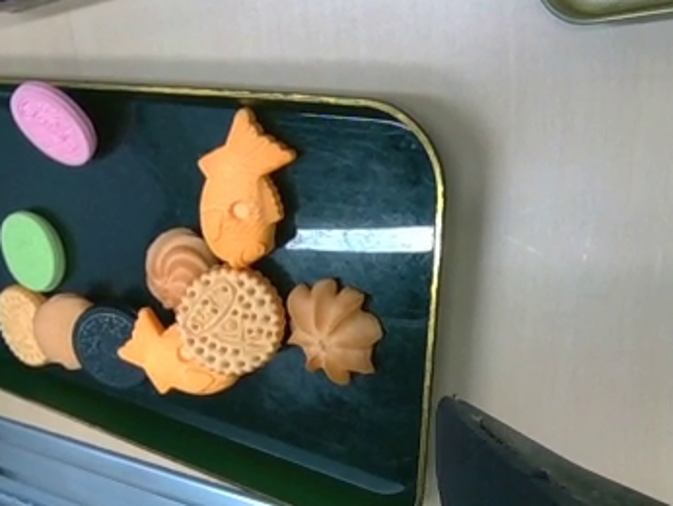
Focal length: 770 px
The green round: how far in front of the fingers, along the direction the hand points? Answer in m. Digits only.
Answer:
0.213
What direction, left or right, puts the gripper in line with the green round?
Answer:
left
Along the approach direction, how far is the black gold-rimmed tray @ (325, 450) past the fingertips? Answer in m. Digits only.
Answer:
0.099
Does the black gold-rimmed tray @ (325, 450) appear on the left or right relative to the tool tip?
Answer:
right
